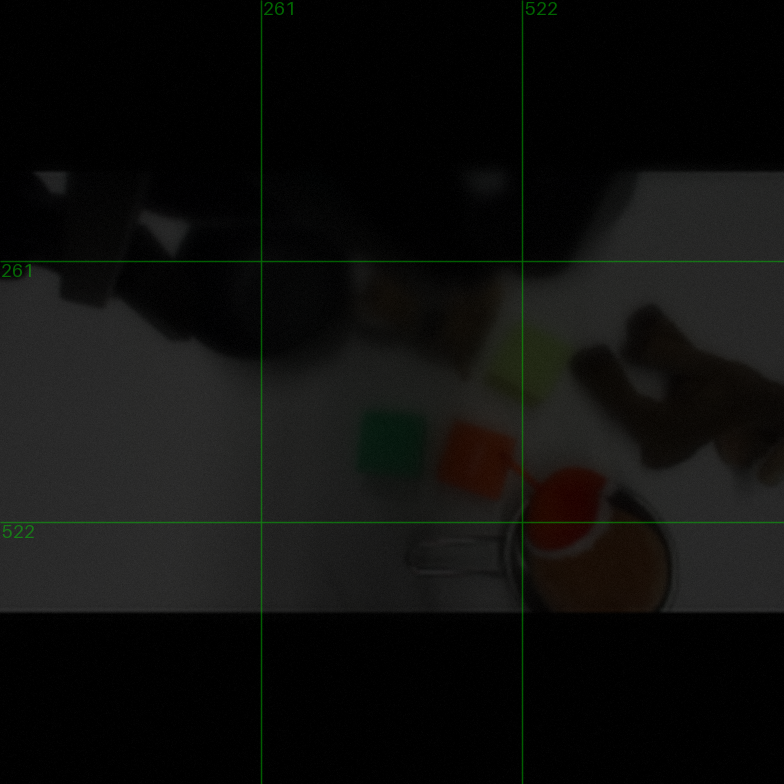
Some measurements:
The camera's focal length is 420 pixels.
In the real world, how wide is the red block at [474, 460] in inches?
2.1
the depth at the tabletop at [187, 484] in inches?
16.9
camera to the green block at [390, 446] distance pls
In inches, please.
15.0
